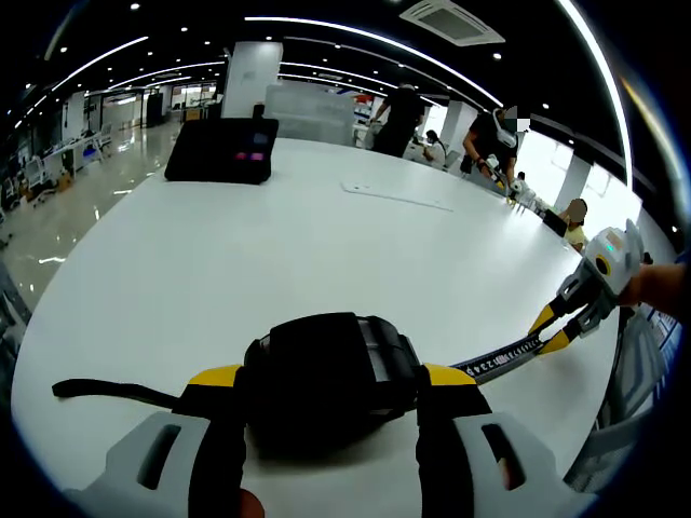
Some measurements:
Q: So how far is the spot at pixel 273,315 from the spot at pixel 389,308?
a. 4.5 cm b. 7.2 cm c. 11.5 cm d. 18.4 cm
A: c.
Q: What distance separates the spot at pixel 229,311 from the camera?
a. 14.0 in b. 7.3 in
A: b.
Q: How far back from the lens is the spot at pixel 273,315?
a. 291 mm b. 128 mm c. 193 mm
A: c.
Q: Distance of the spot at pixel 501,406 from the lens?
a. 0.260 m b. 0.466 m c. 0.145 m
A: c.
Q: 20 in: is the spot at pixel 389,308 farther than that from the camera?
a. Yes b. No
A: b.
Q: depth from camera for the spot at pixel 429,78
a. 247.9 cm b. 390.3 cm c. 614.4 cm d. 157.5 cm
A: b.
